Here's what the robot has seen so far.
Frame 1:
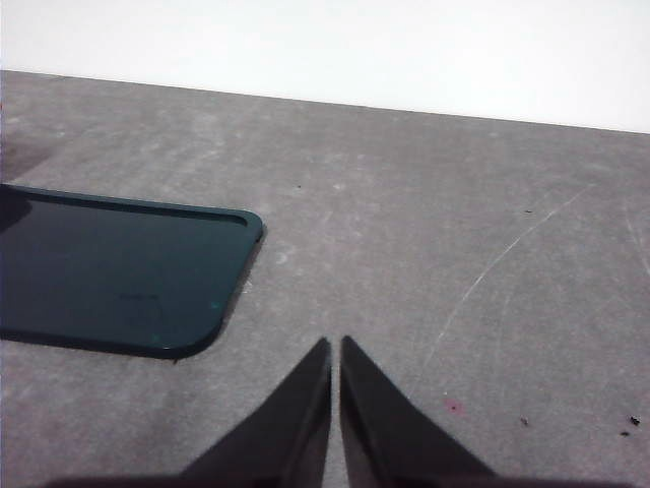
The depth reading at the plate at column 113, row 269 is 13 inches.
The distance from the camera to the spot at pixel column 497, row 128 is 25 inches.
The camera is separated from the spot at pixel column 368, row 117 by 26 inches.
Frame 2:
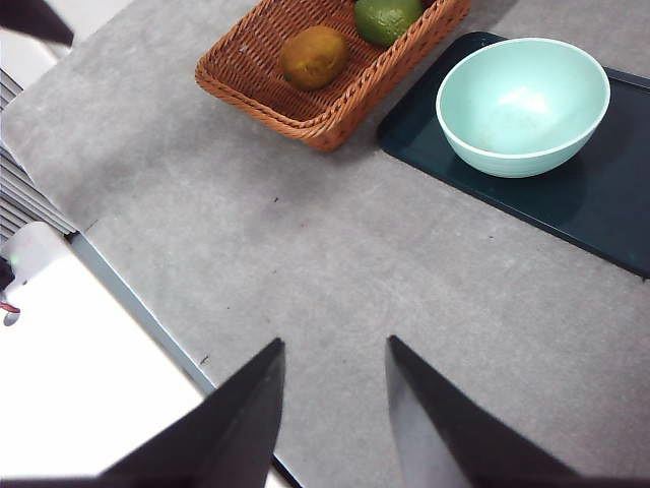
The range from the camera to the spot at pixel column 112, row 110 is 23 inches.
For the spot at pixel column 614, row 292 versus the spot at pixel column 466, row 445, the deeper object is the spot at pixel column 614, row 292.
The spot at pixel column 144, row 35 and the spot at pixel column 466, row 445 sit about 29 inches from each other.
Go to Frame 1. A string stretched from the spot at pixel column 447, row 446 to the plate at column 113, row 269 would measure 12 inches.
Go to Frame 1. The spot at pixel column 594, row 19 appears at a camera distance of 23 inches.
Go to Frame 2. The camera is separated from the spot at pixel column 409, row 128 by 17 inches.
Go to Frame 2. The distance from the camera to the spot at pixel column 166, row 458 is 3 inches.
